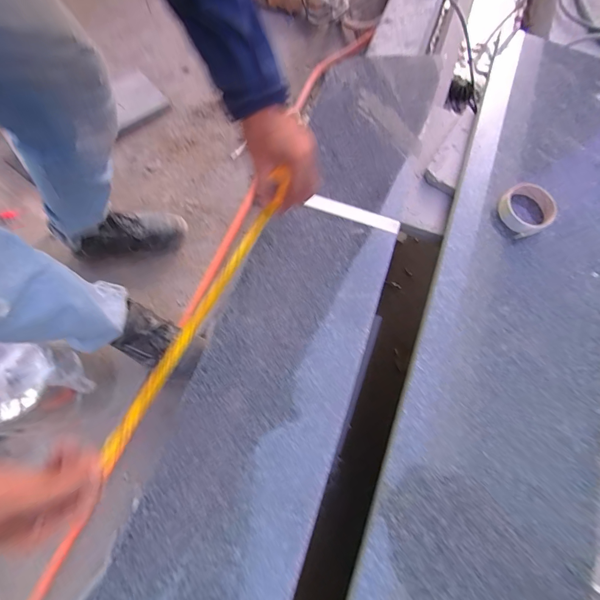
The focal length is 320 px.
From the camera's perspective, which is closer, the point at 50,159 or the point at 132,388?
the point at 50,159

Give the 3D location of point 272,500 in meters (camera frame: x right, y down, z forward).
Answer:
(-0.035, 0.258, 0.416)

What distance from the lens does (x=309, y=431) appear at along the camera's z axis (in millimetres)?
447

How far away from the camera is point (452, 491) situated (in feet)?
1.36

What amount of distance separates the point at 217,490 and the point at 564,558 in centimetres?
44.0

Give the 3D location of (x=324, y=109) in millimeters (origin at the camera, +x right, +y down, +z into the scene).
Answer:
(47, -365, 619)

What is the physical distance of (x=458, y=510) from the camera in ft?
1.34

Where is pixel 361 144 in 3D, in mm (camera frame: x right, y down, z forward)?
(115, -292, 606)

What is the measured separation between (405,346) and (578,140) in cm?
49.8

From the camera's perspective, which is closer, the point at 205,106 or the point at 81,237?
the point at 81,237

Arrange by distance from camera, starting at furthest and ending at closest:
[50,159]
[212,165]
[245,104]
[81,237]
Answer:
[212,165] → [81,237] → [50,159] → [245,104]

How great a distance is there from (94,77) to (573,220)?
0.75 metres

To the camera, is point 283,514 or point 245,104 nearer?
point 245,104

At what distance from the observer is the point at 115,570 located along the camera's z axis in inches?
15.26

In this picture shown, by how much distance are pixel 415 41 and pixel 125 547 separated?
107.4 cm

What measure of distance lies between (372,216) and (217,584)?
0.56 metres

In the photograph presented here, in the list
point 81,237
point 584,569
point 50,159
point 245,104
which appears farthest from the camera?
point 81,237

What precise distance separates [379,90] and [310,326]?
0.50 m

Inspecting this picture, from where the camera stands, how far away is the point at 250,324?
1.618 ft

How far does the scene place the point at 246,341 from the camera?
1.589 feet

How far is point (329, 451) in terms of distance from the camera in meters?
0.44

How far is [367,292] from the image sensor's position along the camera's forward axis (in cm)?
51.6

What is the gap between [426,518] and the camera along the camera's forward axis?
1.331 ft
